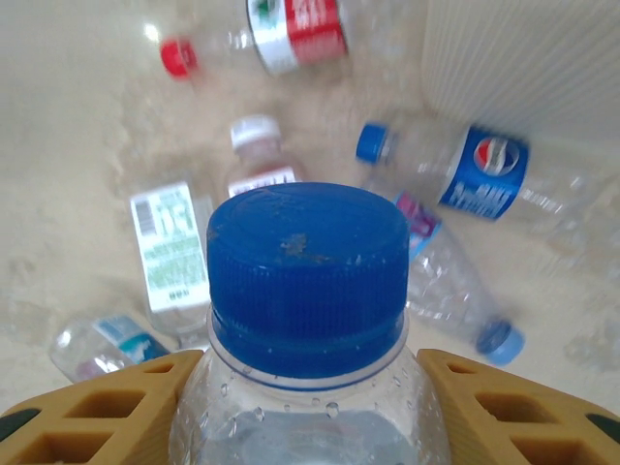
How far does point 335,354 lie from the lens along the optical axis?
6.5 centimetres

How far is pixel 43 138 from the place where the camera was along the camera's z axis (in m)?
0.373

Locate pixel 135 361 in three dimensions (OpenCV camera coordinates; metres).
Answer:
(-0.135, 0.103, 0.297)

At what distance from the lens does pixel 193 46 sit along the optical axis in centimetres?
34.1

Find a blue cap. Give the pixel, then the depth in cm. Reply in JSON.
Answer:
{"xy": [308, 281], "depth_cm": 5.9}

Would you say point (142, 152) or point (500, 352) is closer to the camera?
point (500, 352)

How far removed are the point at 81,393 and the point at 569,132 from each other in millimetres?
290

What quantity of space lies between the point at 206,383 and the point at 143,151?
32.7cm

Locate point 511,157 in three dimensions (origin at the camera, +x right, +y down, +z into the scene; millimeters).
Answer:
(134, -48, 250)

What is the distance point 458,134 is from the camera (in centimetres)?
26.3

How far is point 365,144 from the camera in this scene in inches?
11.13

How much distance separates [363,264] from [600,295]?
1.022 feet

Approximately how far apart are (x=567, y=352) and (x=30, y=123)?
0.520 m

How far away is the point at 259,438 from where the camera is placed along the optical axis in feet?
0.218

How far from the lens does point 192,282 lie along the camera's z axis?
29.6 centimetres

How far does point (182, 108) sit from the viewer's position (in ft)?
1.145

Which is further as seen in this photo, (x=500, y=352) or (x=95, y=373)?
(x=95, y=373)
